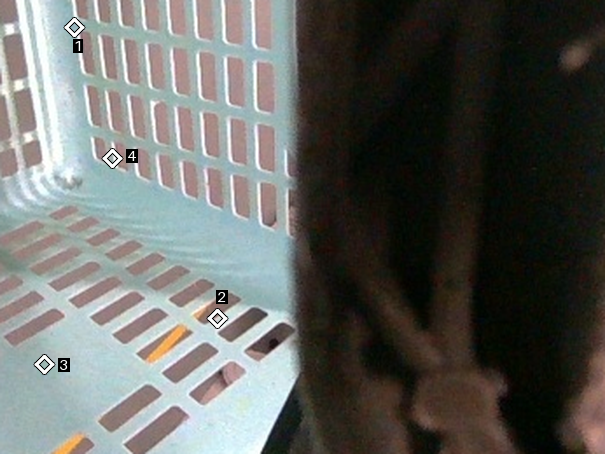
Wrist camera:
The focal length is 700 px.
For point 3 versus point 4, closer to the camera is point 3.
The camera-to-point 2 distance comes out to 287 millimetres.
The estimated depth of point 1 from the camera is 335 millimetres.
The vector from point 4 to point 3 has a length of 124 millimetres.
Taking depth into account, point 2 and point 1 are 162 millimetres apart.
